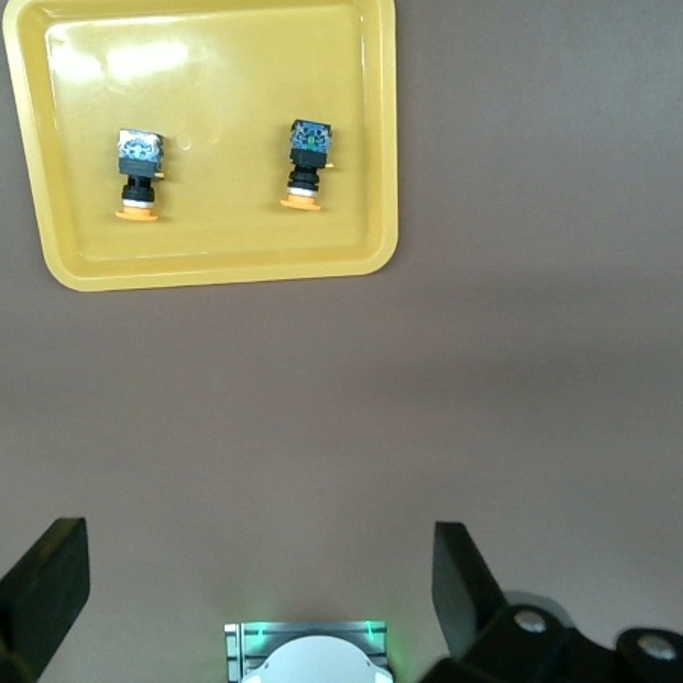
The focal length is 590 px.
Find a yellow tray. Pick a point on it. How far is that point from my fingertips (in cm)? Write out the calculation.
Where the fingertips would meet: at (267, 534), depth ≈ 16.4 cm
Yellow tray: at (208, 61), depth ≈ 53.3 cm
Forward = object depth - fingertip depth = 53.3 - 16.4 = 36.9 cm
Right of the fingertips ≈ -7.8 cm
Down from the fingertips ≈ -29.6 cm
Total distance = √(forward² + right² + down²) = √(36.9² + (-7.8)² + (-29.6)²) = 47.9 cm
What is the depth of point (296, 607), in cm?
70.6
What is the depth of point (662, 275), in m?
0.598
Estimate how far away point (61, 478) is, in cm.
64.9
